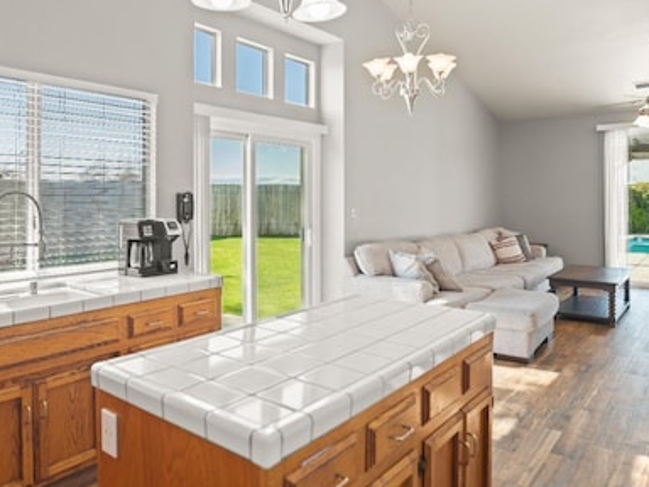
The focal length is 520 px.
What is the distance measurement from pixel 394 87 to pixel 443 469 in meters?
4.47

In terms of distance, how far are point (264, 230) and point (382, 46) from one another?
2460 mm

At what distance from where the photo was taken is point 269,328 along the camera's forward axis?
1.79 m

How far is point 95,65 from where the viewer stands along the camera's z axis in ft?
9.61

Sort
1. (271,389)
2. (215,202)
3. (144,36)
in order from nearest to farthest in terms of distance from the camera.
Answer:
(271,389)
(144,36)
(215,202)

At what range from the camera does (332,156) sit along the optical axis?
4969 mm

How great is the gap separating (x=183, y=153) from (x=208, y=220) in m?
0.59

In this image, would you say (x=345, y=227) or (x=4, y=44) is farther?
(x=345, y=227)

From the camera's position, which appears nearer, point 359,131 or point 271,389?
point 271,389

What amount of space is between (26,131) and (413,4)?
4236 mm

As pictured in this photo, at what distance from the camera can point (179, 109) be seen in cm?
344

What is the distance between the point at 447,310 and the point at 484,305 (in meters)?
2.61

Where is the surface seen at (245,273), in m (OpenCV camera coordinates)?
(-0.66, 0.24, 4.38)

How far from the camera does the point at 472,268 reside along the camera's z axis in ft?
21.2

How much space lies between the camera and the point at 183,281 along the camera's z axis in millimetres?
2846

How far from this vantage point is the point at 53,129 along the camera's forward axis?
280 centimetres

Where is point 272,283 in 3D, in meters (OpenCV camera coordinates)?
(-0.47, 0.35, 4.68)

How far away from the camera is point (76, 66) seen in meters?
2.84

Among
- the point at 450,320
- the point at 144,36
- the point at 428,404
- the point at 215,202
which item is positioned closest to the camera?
the point at 428,404

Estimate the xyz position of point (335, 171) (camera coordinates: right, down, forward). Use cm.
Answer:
(10, -69, 497)

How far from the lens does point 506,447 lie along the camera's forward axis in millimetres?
2961

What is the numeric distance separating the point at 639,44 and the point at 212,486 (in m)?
6.26
